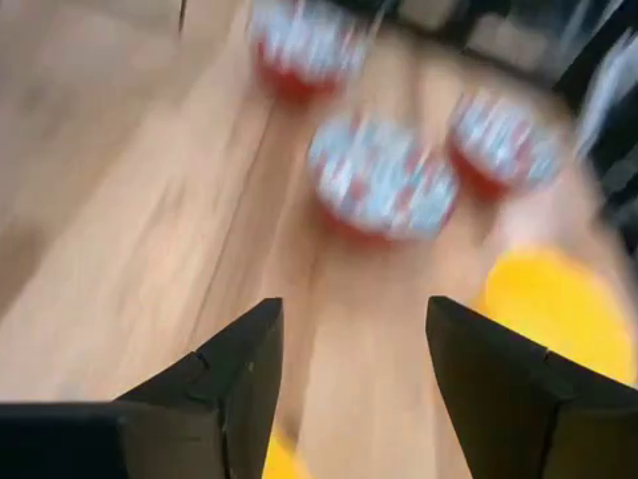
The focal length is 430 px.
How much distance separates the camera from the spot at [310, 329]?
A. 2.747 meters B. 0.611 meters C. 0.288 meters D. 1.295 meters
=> C
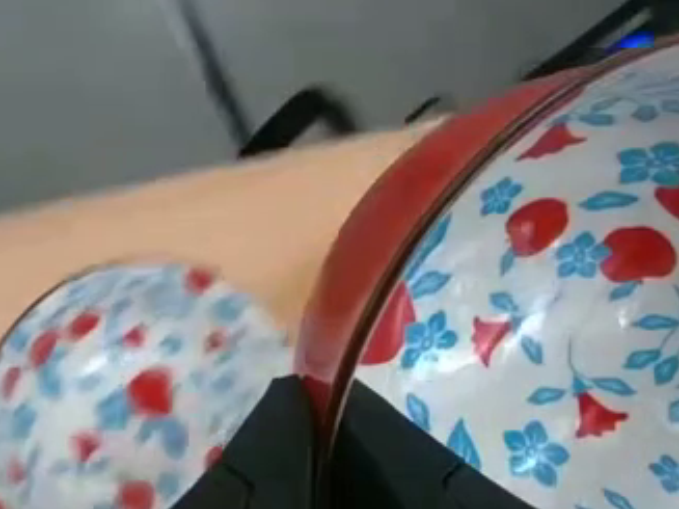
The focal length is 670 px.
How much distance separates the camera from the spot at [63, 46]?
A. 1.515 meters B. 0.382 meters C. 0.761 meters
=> A
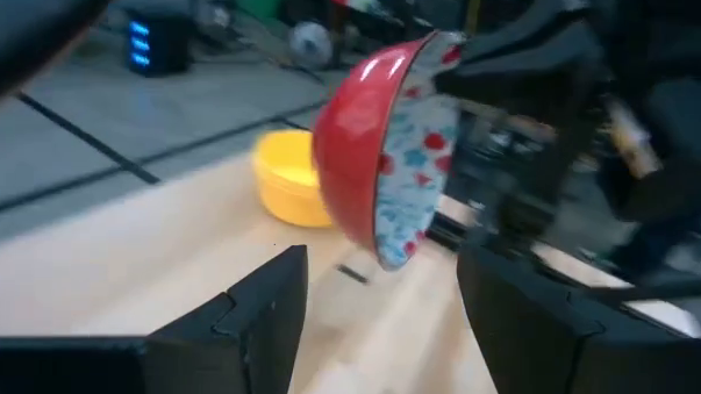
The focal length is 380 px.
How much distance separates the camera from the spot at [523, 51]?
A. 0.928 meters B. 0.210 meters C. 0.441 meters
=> B
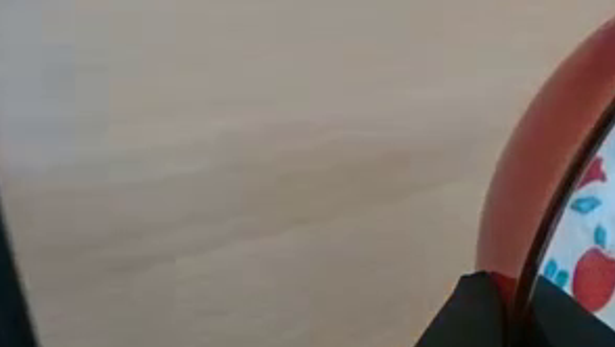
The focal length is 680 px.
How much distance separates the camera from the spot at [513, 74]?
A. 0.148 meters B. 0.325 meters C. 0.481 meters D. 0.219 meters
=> D
